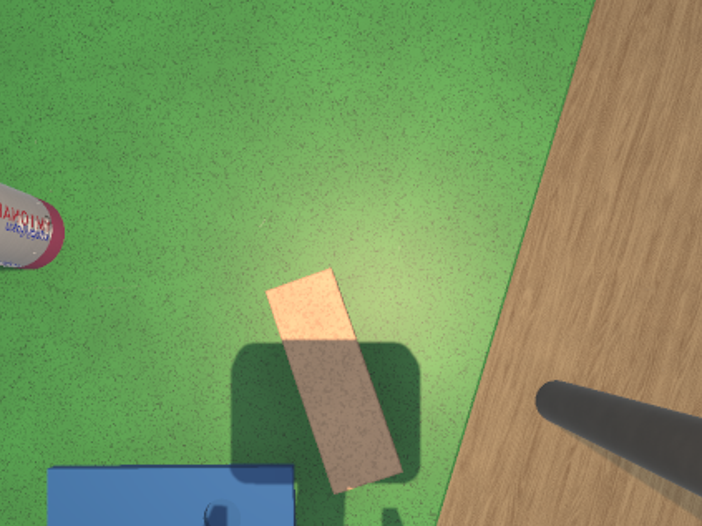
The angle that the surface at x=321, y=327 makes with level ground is 0°.
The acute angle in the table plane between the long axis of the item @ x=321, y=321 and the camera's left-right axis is 71°.
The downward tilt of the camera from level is 83°.
